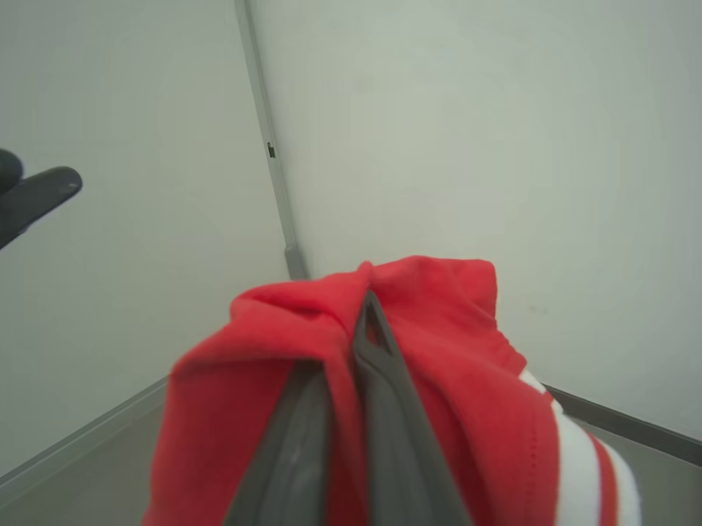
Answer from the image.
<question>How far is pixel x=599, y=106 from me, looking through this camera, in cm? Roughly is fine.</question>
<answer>45 centimetres</answer>
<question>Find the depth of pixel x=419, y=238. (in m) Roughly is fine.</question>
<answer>0.73 metres</answer>
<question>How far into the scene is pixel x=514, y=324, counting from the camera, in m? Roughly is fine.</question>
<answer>0.65 metres</answer>
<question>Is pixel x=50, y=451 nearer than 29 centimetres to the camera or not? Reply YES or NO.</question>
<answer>NO</answer>
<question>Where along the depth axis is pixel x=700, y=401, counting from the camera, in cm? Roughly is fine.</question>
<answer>47 centimetres</answer>
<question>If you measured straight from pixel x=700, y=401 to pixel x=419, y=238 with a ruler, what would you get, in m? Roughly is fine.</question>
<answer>0.51 metres</answer>
